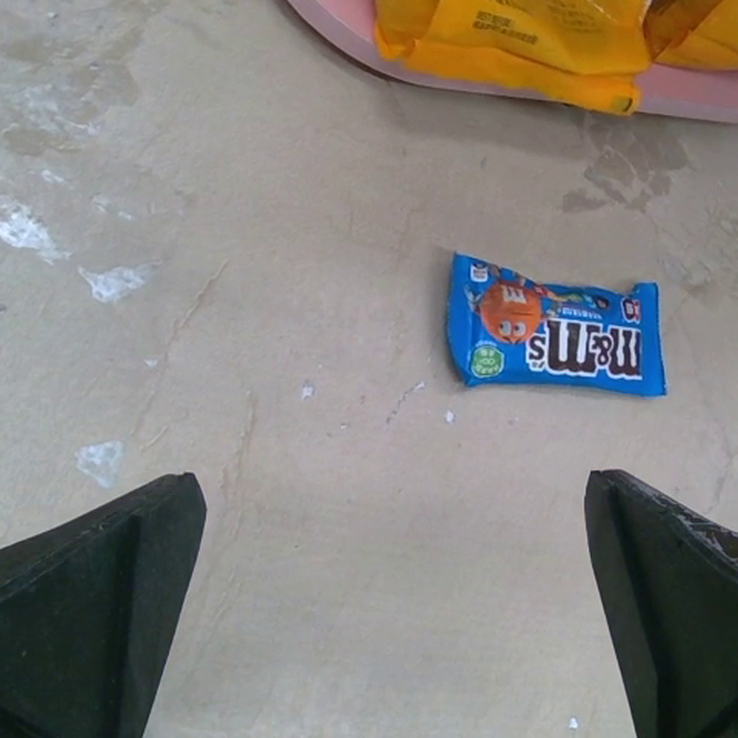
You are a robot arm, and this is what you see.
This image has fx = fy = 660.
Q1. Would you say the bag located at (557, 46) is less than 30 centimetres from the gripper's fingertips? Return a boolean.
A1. True

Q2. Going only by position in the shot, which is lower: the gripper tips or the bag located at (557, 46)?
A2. The gripper tips

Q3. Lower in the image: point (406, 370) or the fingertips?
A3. The fingertips

